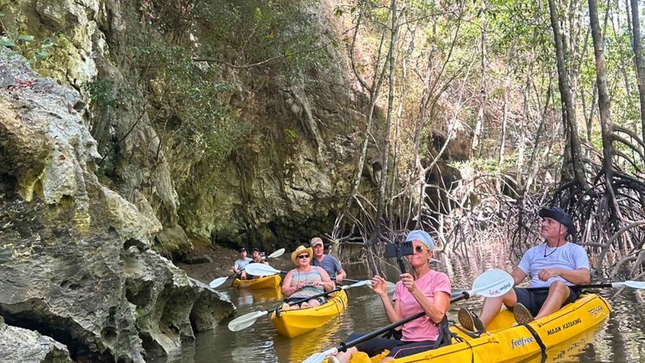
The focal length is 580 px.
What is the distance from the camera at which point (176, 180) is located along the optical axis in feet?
45.9

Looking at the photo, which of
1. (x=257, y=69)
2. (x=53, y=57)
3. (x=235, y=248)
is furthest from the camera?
(x=235, y=248)

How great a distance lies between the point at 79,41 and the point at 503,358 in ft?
21.9

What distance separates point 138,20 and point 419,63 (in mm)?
10885

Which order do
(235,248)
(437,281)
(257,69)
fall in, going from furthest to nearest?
(235,248) → (257,69) → (437,281)

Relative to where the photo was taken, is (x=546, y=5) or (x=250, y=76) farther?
(x=250, y=76)

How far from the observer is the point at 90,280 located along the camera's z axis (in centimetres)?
475

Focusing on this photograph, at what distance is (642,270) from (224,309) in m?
5.21

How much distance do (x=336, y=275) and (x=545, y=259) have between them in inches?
138

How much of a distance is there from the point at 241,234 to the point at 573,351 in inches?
525

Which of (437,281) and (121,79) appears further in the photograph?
(121,79)

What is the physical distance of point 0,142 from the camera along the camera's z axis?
4.27 meters

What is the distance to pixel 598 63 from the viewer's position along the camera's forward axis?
7.49 meters

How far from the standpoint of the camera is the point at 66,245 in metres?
4.59

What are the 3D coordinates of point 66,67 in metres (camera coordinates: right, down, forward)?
(-3.35, -1.50, 7.57)

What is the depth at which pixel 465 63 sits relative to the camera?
18.2 metres

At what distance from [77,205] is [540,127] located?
1116cm

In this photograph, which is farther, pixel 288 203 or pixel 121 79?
pixel 288 203

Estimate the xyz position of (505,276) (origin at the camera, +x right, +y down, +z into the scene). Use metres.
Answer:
(1.38, 0.72, 4.36)

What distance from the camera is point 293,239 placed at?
18.2 m

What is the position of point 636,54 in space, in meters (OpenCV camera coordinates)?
(3.76, -1.53, 6.94)

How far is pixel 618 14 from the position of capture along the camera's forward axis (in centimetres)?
1611

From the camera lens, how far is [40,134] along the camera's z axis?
14.8 feet
